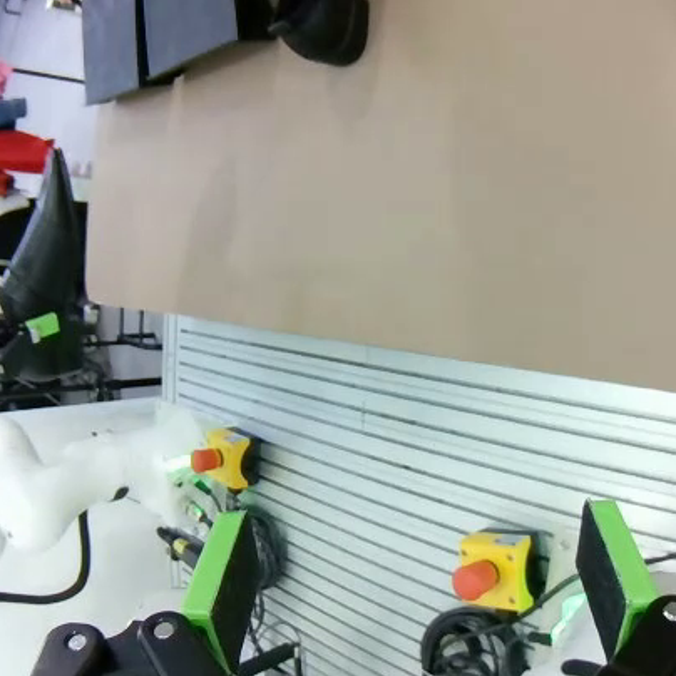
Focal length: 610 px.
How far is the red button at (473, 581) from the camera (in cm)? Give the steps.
Real span ≈ 4.9 cm
Endpoints: (453, 587), (498, 574)
Span in the image = √((498 - 453)² + (587 - 574)²) = 47 px
Depth = focal length · real span / span in the image = 610 · 4.9 / 47 = 63.6 cm
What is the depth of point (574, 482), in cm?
62.2
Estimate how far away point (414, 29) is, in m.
0.546
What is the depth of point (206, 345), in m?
1.026
